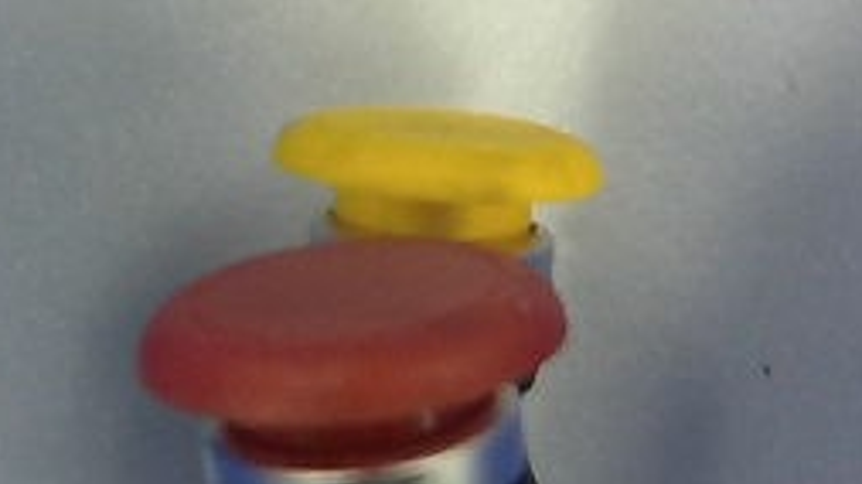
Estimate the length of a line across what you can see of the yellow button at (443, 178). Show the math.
Real span: about 3.6 cm
Opposite edges: (272, 155), (586, 198)
Span in the image = sqrt((586 - 272)^2 + (198 - 155)^2) = 317 px
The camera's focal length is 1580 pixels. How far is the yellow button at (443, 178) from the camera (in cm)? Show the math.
Distance = focal length * real span / span in the image = 1580 * 3.6 / 317 = 17.9 cm
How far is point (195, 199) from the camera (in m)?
0.213
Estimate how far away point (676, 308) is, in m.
0.213
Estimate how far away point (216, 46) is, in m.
0.212
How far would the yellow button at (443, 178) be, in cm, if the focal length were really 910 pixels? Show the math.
Distance = focal length * real span / span in the image = 910 * 3.6 / 317 = 10.3 cm
